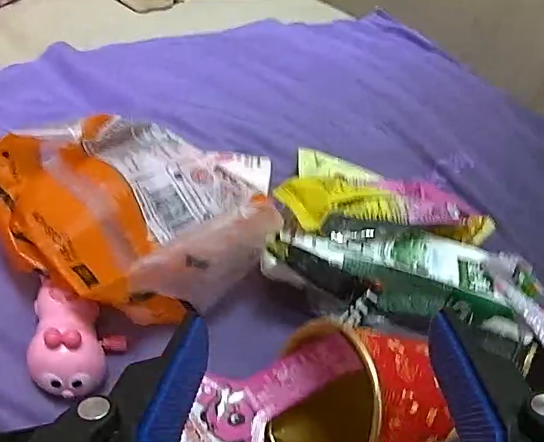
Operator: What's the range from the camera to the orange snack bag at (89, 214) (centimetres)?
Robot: 21.5 cm
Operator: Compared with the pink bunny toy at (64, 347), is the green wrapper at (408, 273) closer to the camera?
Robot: no
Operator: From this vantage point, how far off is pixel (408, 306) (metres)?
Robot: 0.245 m
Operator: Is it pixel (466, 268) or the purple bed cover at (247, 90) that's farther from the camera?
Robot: the purple bed cover at (247, 90)
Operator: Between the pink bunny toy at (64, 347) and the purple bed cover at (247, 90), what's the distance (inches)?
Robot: 13.9 in
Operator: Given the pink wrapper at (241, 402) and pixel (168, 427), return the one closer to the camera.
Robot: pixel (168, 427)
